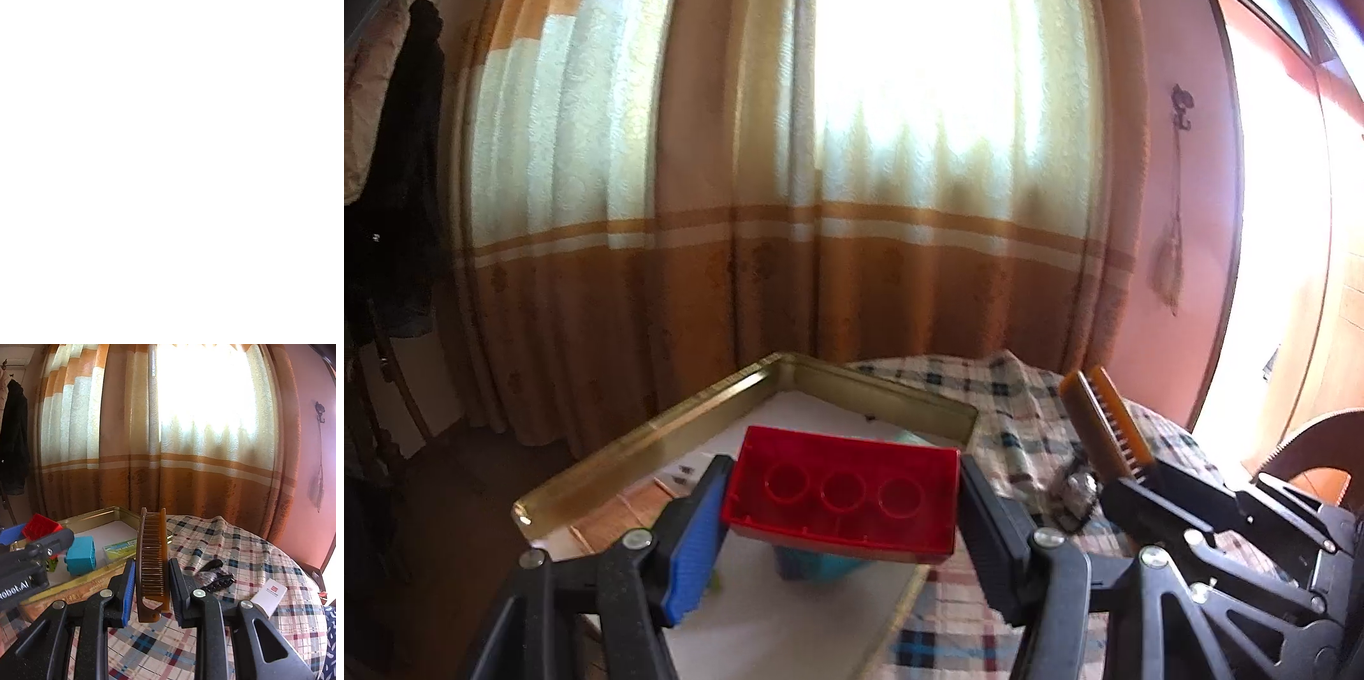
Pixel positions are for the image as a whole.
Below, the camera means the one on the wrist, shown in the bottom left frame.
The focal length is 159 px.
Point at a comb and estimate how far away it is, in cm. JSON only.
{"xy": [152, 563], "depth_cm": 11.3}
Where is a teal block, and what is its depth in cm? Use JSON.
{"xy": [80, 554], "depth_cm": 20.8}
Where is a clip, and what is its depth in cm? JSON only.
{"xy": [213, 576], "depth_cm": 21.4}
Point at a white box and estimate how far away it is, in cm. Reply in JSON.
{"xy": [268, 595], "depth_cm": 16.6}
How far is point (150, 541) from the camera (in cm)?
12.6
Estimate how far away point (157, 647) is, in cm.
14.2
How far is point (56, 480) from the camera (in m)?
1.118
